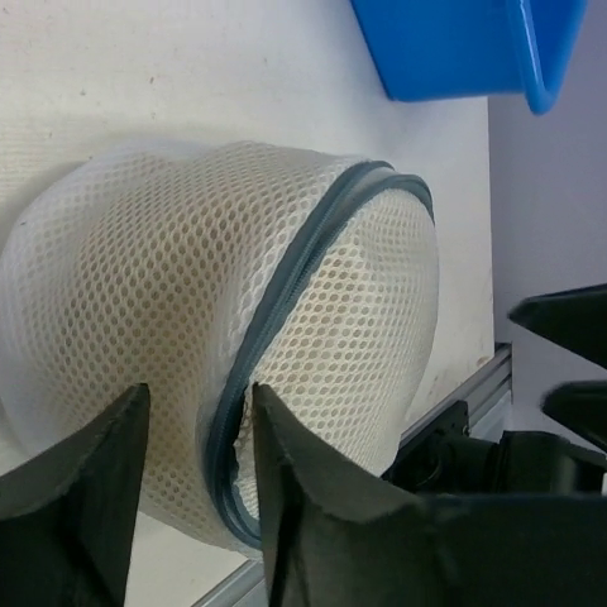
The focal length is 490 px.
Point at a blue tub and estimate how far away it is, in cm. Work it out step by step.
Pixel: (438, 49)
Edges: (372, 56), (569, 56)
Apparent size = 569 - 372 = 197 px
Real size ≈ 16.5 cm
Distance = focal length · real size / apparent size = 490 · 16.5 / 197 = 41.0 cm
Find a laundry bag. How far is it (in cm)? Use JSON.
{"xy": [199, 272], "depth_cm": 14.8}
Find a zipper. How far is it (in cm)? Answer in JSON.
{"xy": [366, 180], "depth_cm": 16.6}
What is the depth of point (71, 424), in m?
0.174
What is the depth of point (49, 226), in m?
0.187
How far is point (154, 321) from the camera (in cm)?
15.3
